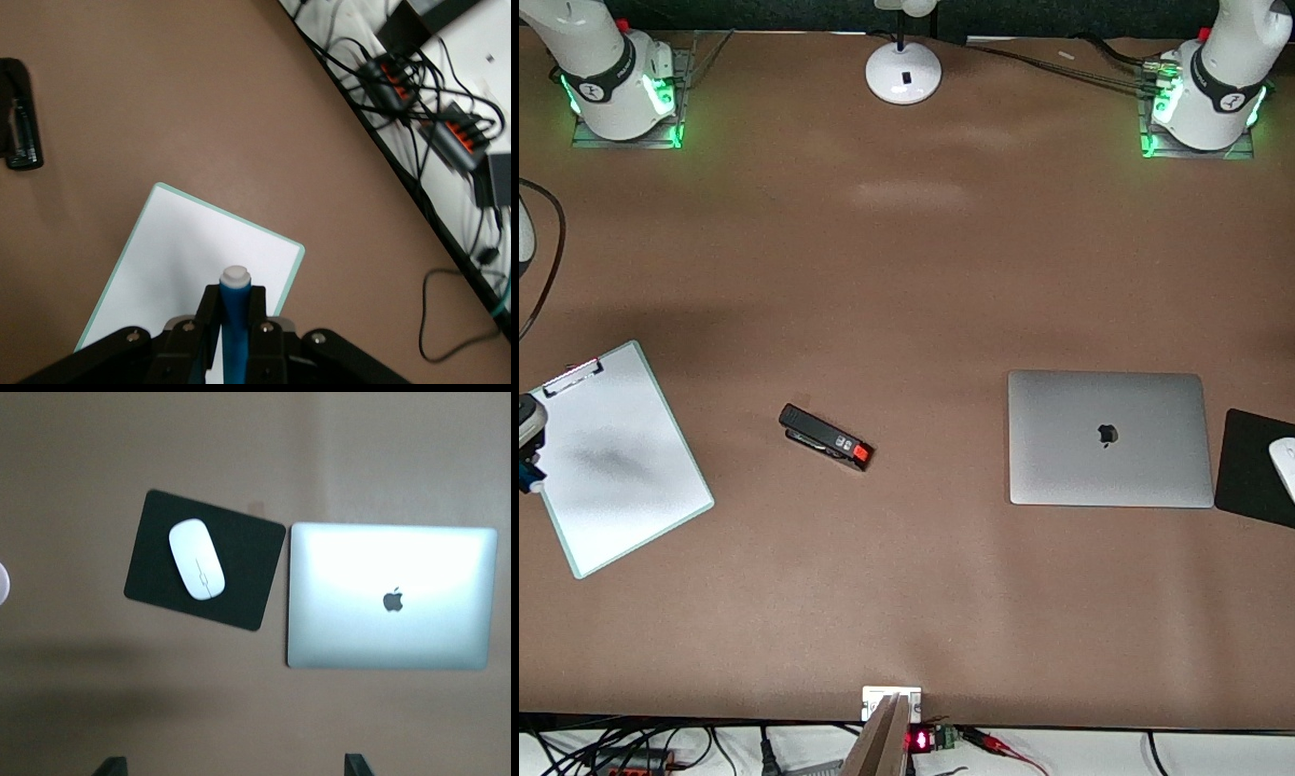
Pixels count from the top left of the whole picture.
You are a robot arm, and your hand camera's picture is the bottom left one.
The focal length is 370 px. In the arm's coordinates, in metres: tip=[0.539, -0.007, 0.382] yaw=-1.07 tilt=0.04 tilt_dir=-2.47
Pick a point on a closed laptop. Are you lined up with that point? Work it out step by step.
Closed laptop: at (392, 597)
Going straight down, the gripper lands at: (252, 633)
Offset right in the image ≈ 0.205 m
Offset up in the image ≈ 0.050 m
Image right, in the arm's axes = (cos(yaw), sin(yaw)) = (cos(-1.07), sin(-1.07)) = (0.480, -0.877)
Image up, in the arm's axes = (-sin(yaw), cos(yaw)) = (0.877, 0.480)
Move = offset right * image right + offset up * image up = 0.205 * (0.480, -0.877) + 0.050 * (0.877, 0.480) = (0.142, -0.156) m
New position = tip + move = (0.539, -0.007) + (0.142, -0.156) = (0.681, -0.163) m
Length of the move = sqrt(0.142^2 + (-0.156)^2) = 0.211 m
Lined up (within 0.02 m)? 0.211 >= 0.02, so no
